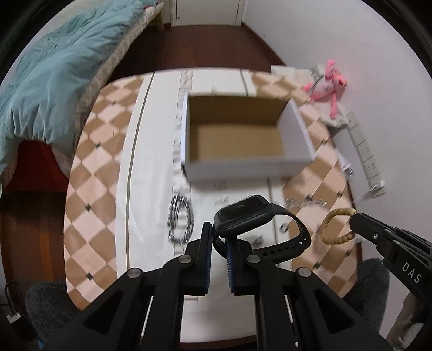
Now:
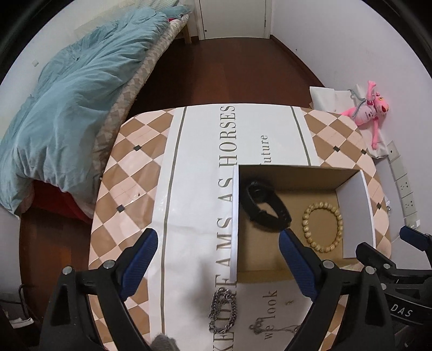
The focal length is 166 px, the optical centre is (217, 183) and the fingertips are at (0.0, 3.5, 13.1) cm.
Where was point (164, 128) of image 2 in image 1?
[136, 87]
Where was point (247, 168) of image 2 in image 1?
[195, 99]
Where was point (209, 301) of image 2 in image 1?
[167, 208]
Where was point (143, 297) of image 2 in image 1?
[110, 216]
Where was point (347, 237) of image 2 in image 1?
[289, 156]
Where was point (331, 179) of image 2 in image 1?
[268, 111]
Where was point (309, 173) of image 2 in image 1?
[248, 104]
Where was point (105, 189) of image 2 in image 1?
[85, 136]
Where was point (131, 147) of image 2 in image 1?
[109, 102]
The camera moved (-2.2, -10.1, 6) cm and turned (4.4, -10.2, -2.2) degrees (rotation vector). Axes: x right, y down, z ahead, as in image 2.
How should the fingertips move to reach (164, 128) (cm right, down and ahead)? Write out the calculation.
Match in image 1: (136, 87)
Lens distortion: too large to triangulate
Depth by eye ~ 29.7 cm
Right of the camera ~ -10.2 cm
Down from the camera ~ -10.6 cm
From the fingertips = (right, down, depth) - fingertips = (-10.2, -10.6, 29.7) - (0.0, 3.5, 13.1) = (-10.2, -14.1, 16.6) cm
If I closed now, would that point be between the fingertips? no
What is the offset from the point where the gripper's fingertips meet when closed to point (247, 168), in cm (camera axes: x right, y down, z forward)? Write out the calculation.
Match in image 1: (195, 99)
Lens distortion: too large to triangulate
Depth by eye ~ 17.9 cm
Right of the camera = (x - centre x) * depth / focal length = (247 - 217) * 17.9 / 166 = 3.2 cm
Down from the camera = (y - centre y) * depth / focal length = (168 - 183) * 17.9 / 166 = -1.6 cm
From the fingertips = (right, down, depth) - fingertips = (3.2, -1.6, 17.9) - (0.0, 3.5, 13.1) = (3.2, -5.1, 4.8) cm
If I closed now, would that point be between the fingertips? no
